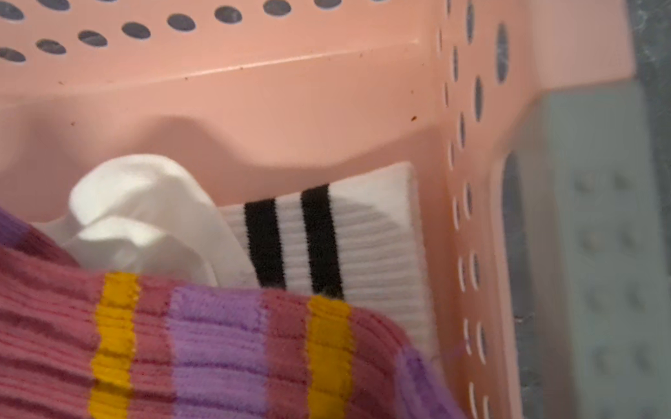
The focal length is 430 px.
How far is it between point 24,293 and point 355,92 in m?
0.106

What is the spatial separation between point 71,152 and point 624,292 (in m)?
0.166

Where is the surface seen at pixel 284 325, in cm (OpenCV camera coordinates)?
(-1.2, 2.6, 10.1)

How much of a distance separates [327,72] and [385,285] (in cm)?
6.7

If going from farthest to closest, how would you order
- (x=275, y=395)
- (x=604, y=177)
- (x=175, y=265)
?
(x=175, y=265) > (x=275, y=395) > (x=604, y=177)

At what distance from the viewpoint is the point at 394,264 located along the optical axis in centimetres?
12.5

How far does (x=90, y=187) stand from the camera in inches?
5.06

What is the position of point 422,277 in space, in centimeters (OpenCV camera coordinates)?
(2.5, 1.9, 12.5)

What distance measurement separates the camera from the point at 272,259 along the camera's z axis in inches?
5.25

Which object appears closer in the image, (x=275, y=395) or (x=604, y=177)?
(x=604, y=177)

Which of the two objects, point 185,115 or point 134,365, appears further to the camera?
point 185,115

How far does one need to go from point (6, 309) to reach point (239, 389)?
0.060 m

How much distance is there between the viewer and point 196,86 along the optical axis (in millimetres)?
151

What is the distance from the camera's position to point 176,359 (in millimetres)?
102

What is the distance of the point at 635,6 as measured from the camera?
13.9 centimetres

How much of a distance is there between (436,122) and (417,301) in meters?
0.051

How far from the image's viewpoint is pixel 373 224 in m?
0.130

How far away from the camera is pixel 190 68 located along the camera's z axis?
14.9 centimetres

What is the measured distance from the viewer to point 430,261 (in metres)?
0.127

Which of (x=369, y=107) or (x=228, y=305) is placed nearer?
(x=228, y=305)

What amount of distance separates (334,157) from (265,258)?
0.122 feet

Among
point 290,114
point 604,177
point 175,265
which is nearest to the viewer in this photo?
point 604,177

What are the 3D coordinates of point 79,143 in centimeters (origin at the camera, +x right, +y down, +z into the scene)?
(-9.0, -2.1, 15.4)
